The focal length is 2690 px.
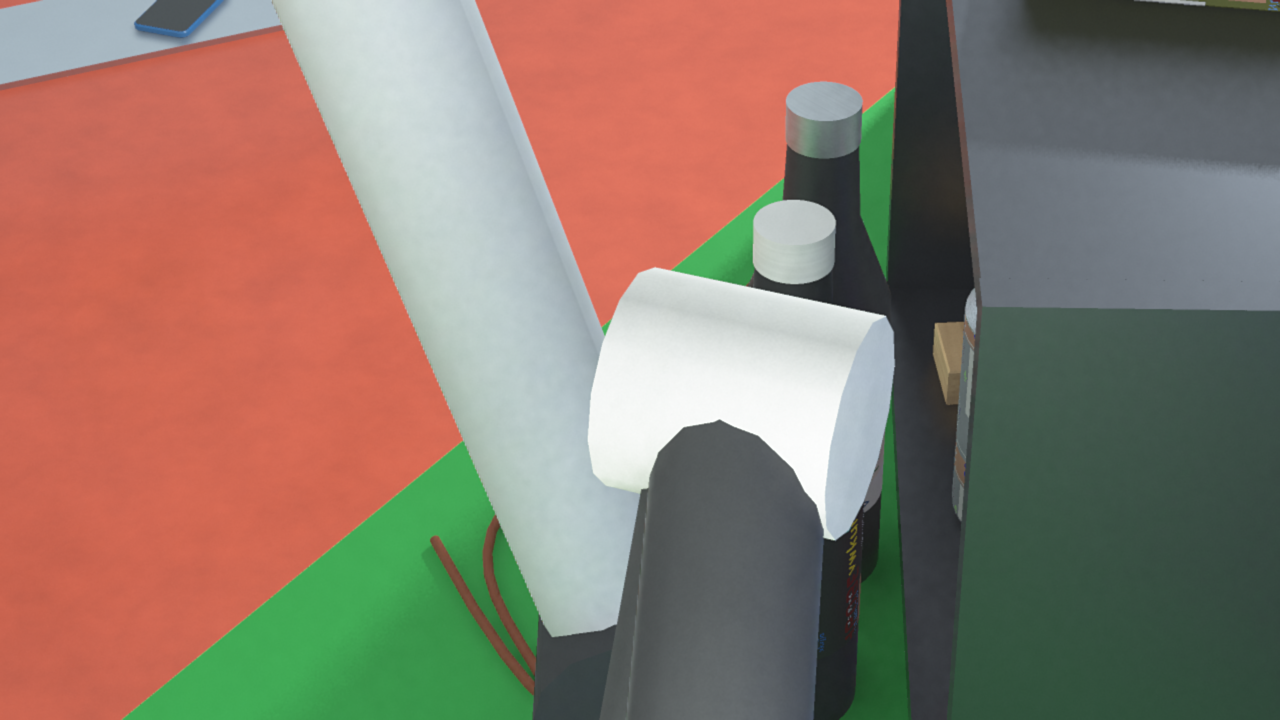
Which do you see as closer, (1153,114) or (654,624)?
(654,624)

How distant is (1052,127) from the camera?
2.762 ft

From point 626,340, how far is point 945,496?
546mm

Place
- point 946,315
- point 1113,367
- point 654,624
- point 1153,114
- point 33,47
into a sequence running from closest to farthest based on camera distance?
1. point 654,624
2. point 1113,367
3. point 1153,114
4. point 946,315
5. point 33,47

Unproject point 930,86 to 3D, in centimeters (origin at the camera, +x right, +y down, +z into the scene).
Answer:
(13.6, -12.8, 125.7)

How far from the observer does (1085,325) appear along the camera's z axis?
766 mm

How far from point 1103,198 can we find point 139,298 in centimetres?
199.5

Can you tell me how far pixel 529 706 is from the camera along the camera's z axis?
1.11 meters

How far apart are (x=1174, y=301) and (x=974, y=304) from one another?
0.36m

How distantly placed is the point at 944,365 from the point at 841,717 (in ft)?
0.69

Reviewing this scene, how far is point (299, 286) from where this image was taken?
271.0 centimetres

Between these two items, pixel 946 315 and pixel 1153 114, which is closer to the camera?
pixel 1153 114

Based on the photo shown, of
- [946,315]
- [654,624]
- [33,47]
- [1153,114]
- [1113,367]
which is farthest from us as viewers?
[33,47]

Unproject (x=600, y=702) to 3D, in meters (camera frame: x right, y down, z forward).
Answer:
(-0.013, 0.116, 0.913)

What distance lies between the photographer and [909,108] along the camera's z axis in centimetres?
126.5

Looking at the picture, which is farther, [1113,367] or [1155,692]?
[1155,692]

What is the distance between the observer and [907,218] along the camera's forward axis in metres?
1.30

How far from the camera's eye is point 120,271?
2736mm

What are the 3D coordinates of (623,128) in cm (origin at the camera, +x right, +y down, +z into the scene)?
(-1.8, -25.4, 294.7)

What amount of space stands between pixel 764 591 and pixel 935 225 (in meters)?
0.69

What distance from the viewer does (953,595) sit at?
1.14 meters

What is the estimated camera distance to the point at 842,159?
1.05m

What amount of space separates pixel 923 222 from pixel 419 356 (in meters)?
1.36
